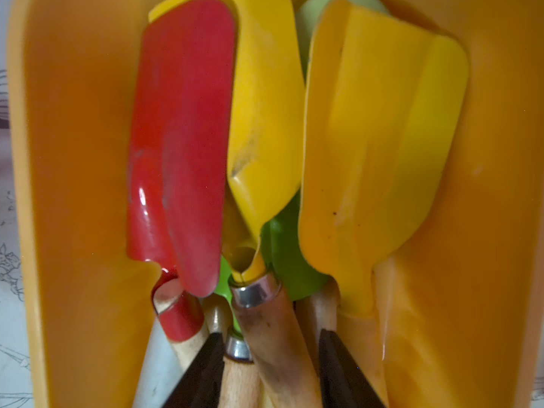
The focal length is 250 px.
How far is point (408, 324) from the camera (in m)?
0.126
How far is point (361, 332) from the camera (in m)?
0.101
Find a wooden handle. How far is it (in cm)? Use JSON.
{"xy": [261, 303], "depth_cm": 8.9}
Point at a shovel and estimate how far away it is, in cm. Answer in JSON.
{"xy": [387, 71], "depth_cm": 9.0}
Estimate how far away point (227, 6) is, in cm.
8.2
